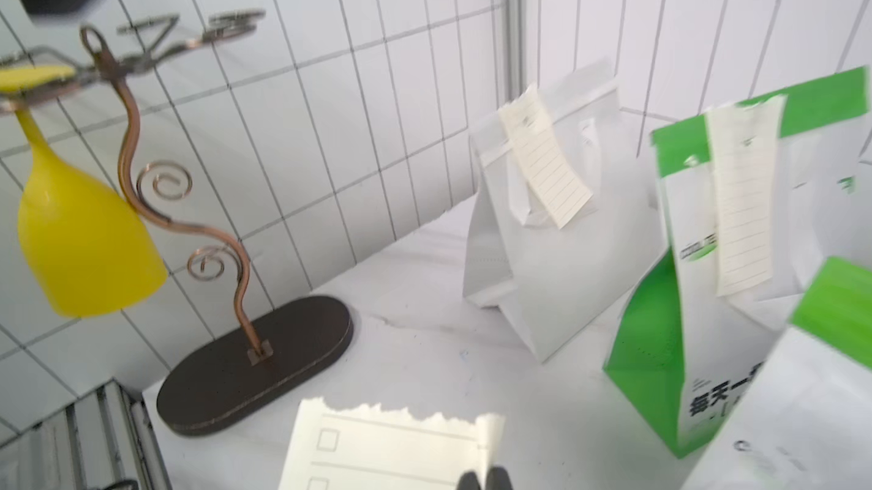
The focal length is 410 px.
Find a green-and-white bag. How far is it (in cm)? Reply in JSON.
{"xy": [692, 345], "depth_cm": 31.8}
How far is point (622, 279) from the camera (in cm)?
51.8
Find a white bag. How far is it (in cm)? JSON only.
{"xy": [541, 271], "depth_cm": 43.4}
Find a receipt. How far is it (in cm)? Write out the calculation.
Location: (741, 128)
Endpoints: (745, 105), (756, 284)
Size in the image = sqrt((756 - 745)^2 + (284 - 105)^2) = 179 px
Real size ≈ 12.9 cm
Depth = focal length * real size / size in the image = 410 * 12.9 / 179 = 29.5 cm
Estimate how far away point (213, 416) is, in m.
0.428
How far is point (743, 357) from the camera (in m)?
0.348
